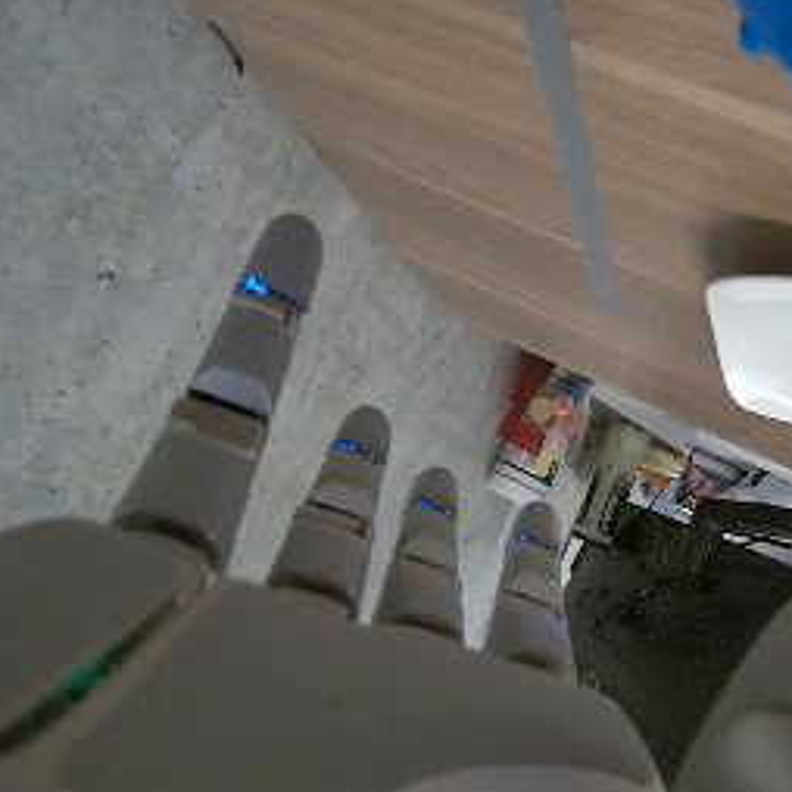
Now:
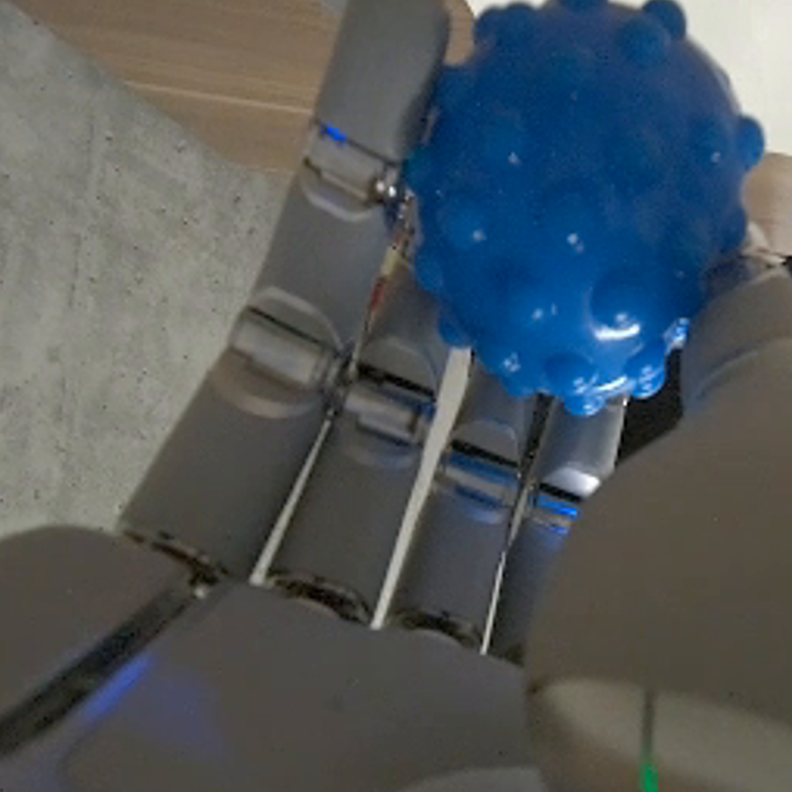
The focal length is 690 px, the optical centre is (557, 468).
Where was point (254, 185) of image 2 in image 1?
[454, 325]
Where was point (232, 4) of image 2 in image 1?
[514, 242]
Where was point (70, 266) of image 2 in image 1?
[310, 375]
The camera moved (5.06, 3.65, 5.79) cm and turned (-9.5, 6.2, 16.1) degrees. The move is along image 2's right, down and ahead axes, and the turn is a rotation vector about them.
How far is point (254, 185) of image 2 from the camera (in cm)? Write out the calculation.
In image 1: (454, 325)
Lens distortion: small, but non-square pixels can throw off triangulation
Estimated depth ≈ 72.8 cm
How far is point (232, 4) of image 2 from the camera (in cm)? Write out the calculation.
In image 1: (514, 242)
Lens distortion: small, but non-square pixels can throw off triangulation
Estimated depth ≈ 37.6 cm
